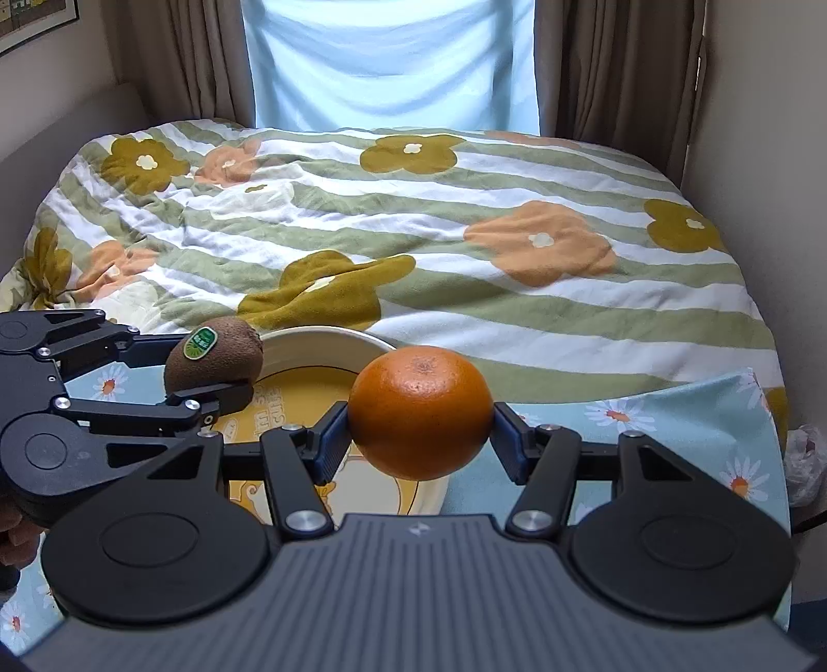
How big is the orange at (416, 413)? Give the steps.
Real size ≈ 4.9 cm
Endpoints: (348, 413), (492, 413)
Apparent size = 492 - 348 = 144 px
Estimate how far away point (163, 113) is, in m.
1.18
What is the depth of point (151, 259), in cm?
76.6
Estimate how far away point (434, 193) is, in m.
0.82
